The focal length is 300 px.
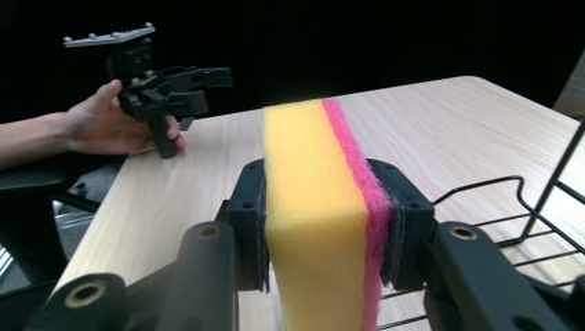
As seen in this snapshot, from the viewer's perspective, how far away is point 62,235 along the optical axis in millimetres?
1234

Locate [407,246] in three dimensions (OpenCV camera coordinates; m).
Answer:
(0.028, 0.020, 0.073)

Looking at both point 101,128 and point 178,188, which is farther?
point 101,128

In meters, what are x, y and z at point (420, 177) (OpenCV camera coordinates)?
(0.137, 0.013, 0.320)

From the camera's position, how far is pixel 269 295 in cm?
22.6

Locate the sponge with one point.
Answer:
[311, 171]

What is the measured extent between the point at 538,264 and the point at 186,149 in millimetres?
401

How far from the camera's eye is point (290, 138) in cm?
8.8

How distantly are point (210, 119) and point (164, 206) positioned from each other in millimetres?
212

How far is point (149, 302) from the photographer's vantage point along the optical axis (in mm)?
62

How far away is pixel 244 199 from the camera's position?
0.076 metres

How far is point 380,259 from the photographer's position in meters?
0.076

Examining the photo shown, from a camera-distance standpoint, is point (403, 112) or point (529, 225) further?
point (403, 112)

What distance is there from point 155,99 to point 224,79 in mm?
95

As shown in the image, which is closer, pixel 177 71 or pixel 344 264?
pixel 344 264

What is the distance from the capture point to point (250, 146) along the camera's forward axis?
1.353ft

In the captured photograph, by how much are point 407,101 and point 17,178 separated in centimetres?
55.6

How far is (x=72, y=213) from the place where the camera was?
1.341 meters
